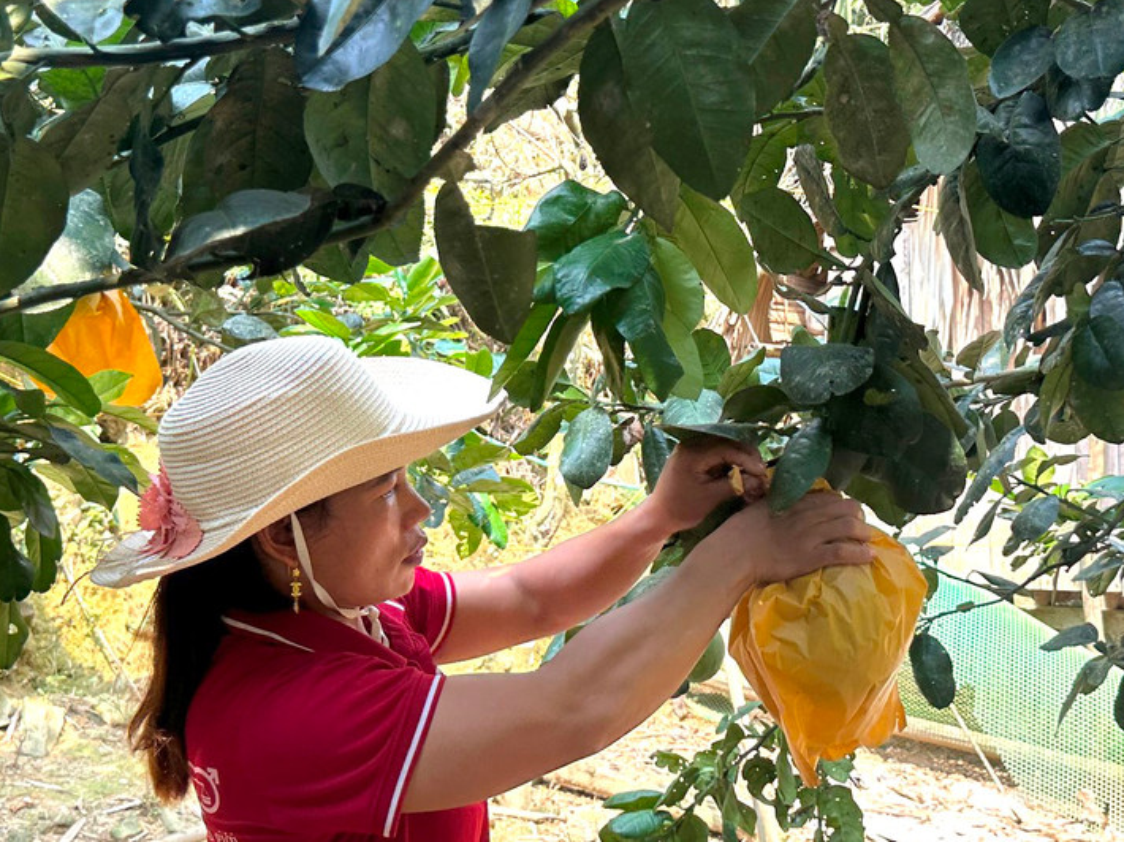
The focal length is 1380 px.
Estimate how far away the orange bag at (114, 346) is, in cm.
139.8
